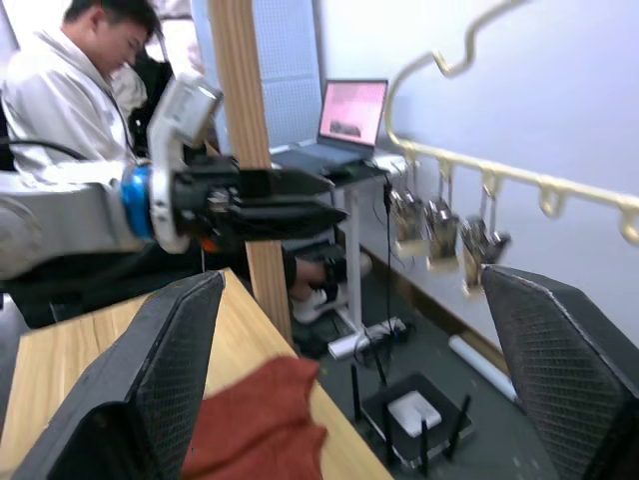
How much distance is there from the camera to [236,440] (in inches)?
14.02

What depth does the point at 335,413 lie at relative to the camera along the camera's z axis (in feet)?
1.25

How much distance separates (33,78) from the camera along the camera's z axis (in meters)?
0.89

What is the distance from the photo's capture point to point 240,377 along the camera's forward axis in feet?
1.42

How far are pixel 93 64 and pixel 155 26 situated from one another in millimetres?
204

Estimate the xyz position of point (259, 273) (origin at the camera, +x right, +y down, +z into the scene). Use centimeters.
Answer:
(-8.7, 5.1, 56.0)

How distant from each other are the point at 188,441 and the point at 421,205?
0.26 metres

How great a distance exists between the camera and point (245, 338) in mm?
488

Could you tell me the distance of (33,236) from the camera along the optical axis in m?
0.24

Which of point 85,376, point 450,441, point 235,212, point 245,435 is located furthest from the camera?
point 450,441

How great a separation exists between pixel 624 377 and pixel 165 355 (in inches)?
2.95

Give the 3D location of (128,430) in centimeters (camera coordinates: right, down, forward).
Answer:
(-3.0, 3.0, 6.1)

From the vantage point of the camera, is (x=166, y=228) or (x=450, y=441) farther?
(x=450, y=441)

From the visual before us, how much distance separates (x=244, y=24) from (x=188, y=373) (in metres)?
0.45

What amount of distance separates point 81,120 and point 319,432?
0.95 meters

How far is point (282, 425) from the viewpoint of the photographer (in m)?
0.37

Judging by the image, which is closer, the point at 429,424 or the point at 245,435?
the point at 245,435

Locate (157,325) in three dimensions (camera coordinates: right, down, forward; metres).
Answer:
(-0.030, 0.016, 0.071)

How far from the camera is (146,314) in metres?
0.07

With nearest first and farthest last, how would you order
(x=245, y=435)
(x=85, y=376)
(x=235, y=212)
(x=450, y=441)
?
(x=85, y=376), (x=235, y=212), (x=245, y=435), (x=450, y=441)

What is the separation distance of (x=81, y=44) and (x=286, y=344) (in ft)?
3.40

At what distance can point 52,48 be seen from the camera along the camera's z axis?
973 mm

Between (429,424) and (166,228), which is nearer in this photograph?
(166,228)
